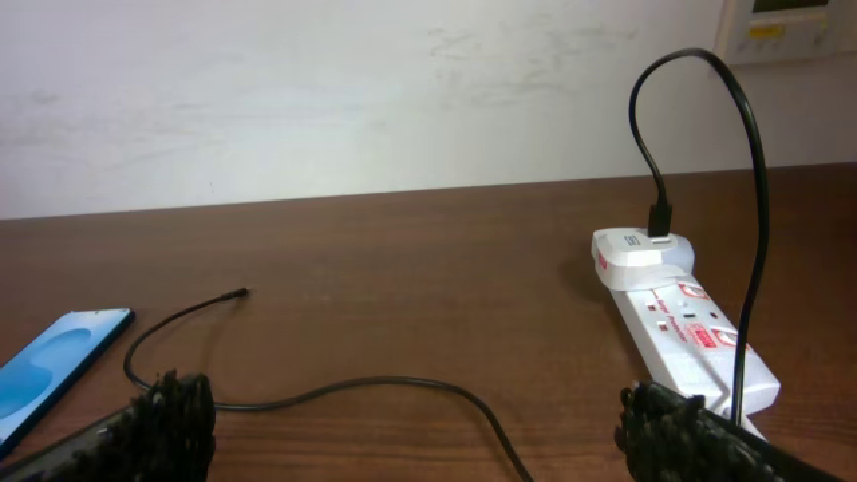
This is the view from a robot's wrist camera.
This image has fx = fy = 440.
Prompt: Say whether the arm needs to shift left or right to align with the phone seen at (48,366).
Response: Left

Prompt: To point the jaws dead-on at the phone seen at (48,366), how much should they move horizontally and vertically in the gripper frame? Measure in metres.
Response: 0.31 metres left / 0.17 metres down

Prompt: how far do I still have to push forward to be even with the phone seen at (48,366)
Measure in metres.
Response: 0.21 metres

